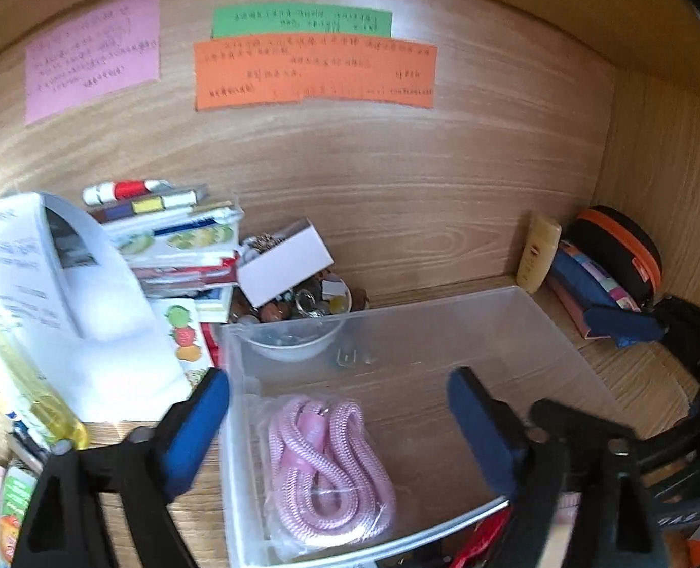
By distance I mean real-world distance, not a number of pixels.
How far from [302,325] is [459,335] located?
0.479 feet

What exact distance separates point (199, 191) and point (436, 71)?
23.4cm

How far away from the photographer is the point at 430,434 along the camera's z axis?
0.221m

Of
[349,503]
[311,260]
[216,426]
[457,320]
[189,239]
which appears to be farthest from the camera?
[457,320]

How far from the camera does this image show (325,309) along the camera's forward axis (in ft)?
0.837

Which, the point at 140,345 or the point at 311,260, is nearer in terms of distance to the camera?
the point at 140,345

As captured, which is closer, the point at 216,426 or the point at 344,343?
the point at 216,426

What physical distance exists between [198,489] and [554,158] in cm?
51.3

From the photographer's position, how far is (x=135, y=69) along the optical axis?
16.0cm

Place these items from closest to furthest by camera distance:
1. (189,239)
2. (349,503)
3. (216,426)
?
(216,426) < (349,503) < (189,239)

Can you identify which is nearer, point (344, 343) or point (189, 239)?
point (189, 239)

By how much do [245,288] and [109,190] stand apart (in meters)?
0.152

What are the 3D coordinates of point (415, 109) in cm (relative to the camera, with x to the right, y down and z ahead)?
(6.2, -16.2, 25.2)

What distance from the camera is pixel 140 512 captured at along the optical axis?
0.138 ft

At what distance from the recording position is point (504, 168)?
31.3 cm

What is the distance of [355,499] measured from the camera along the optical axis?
0.155 metres

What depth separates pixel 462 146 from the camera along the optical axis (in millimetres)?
285

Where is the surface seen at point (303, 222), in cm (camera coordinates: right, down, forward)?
(-4.2, -5.6, 28.0)

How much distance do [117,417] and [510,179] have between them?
0.481m

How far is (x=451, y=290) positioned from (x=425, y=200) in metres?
0.126

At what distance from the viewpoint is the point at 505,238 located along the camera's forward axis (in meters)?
0.374

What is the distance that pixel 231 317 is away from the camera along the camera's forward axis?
0.234m

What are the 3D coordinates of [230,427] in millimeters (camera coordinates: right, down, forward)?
(-63, 77, 146)
